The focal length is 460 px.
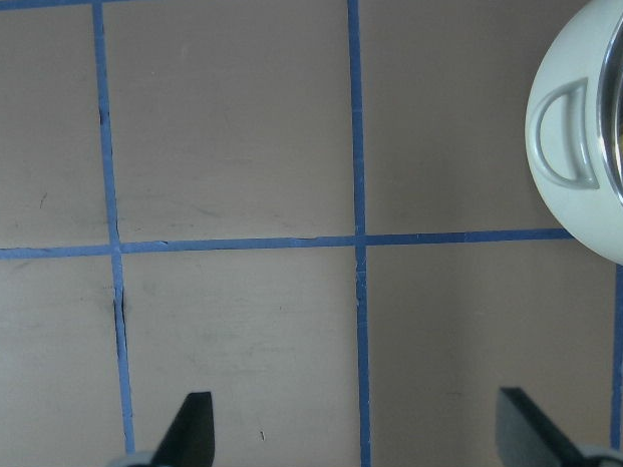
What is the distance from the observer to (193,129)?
1.444ft

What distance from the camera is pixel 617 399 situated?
1.431ft

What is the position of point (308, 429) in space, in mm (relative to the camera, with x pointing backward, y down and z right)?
(-461, 195, -3)

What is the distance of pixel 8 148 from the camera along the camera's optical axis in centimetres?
45.5

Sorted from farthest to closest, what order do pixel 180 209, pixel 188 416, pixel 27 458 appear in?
pixel 27 458 > pixel 180 209 > pixel 188 416

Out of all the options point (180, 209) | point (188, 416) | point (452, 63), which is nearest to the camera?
point (188, 416)

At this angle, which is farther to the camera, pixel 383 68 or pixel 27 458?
pixel 27 458

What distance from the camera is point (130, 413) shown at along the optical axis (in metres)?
0.47

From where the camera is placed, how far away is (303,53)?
42.6 cm

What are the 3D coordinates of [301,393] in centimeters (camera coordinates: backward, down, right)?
(-45.8, 15.8, -1.0)

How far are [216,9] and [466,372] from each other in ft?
1.36

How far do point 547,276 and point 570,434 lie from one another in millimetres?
157

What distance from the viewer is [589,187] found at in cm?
30.6

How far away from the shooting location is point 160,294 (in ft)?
1.50

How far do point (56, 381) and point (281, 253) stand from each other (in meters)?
0.27

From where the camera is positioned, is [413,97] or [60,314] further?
[60,314]

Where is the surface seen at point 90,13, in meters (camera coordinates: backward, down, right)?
(-0.437, -0.207, -0.208)

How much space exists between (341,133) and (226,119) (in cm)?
10.9

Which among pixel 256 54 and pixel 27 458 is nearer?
pixel 256 54

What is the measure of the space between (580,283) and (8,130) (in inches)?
22.26

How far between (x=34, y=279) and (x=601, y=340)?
55.3 cm

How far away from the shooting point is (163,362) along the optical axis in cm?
46.5

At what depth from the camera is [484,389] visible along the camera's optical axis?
1.458ft
